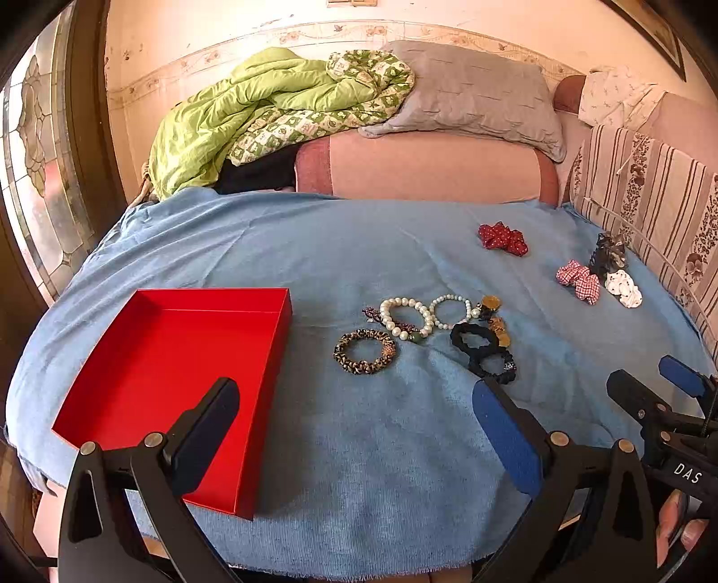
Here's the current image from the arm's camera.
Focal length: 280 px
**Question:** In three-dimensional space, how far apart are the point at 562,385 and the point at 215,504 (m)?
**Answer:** 0.337

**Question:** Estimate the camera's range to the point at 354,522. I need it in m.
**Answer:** 0.149

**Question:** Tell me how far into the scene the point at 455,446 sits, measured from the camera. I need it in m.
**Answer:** 0.189

